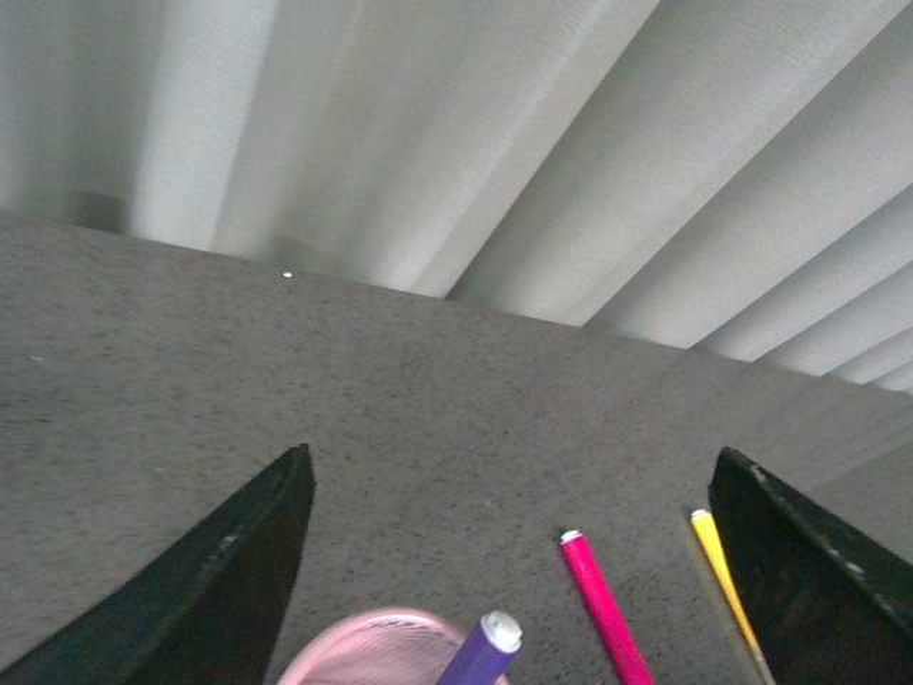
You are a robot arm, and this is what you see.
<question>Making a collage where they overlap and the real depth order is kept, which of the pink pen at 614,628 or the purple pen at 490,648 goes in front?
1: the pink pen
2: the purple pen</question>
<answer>2</answer>
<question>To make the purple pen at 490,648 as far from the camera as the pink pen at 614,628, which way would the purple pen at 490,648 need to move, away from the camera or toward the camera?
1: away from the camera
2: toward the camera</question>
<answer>1</answer>
